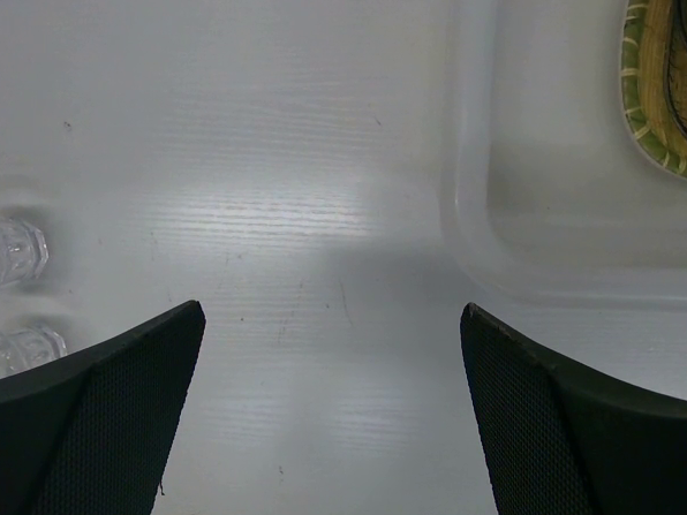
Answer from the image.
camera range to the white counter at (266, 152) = 30.4 cm
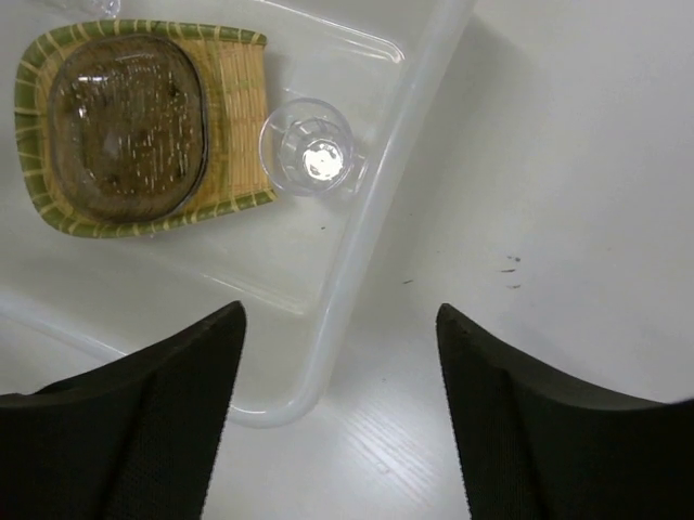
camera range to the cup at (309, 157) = 35.1 cm
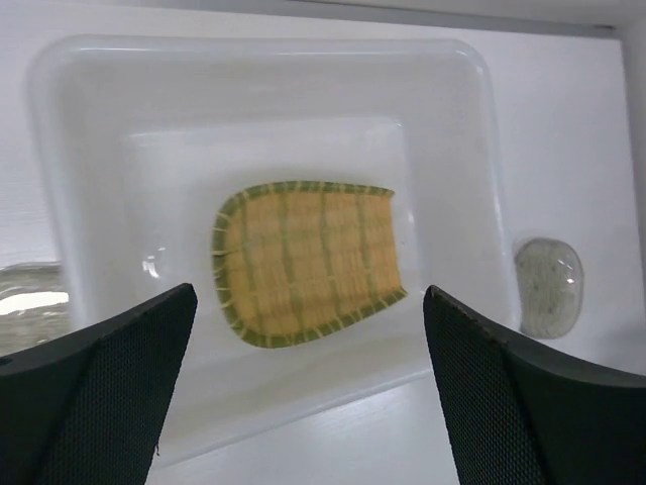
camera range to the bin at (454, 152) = 44.2 cm
